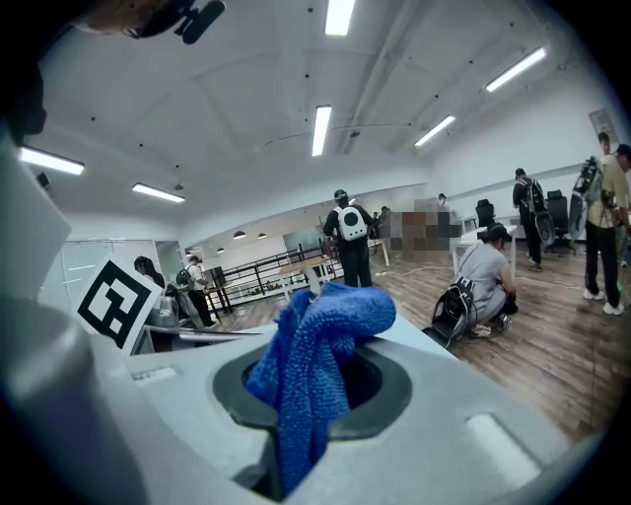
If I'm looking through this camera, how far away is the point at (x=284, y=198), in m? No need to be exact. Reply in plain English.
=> The point at (x=284, y=198) appears at a camera distance of 3.69m.
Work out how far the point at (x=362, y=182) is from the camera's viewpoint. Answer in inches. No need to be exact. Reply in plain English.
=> Along the camera's viewing axis, the point at (x=362, y=182) is 152in out.
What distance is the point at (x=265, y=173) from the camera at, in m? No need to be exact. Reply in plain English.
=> From the viewpoint of this photo, the point at (x=265, y=173) is 3.53m away.
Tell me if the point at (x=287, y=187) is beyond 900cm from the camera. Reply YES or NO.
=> NO.
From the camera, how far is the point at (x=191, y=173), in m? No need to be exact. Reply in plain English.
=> In this image, the depth of the point at (x=191, y=173) is roughly 2.65m.
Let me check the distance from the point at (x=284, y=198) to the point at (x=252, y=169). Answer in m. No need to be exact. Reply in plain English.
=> The estimated distance from the point at (x=252, y=169) to the point at (x=284, y=198) is 1.22m.
